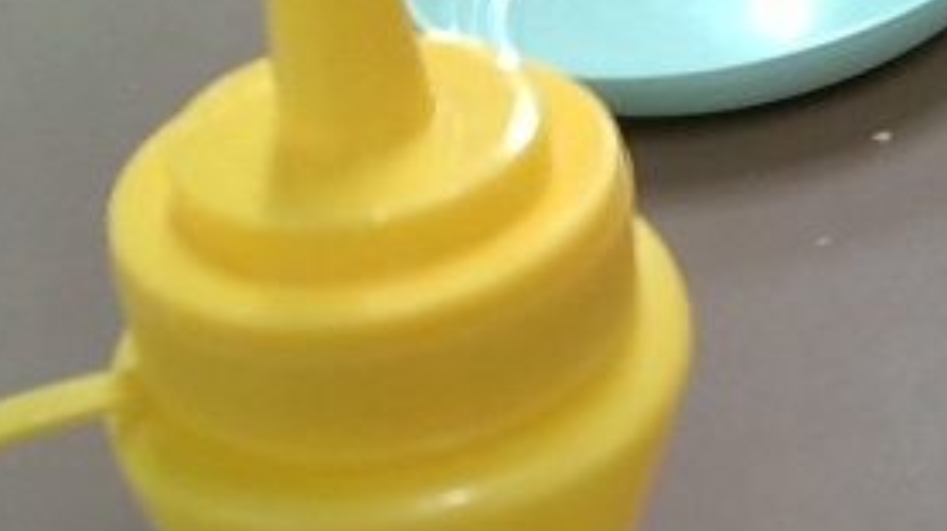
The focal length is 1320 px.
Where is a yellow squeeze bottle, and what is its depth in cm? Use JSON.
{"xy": [410, 348], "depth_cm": 7.7}
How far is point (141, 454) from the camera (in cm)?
8.4
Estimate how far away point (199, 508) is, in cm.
8.1
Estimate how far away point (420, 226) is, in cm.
7.7
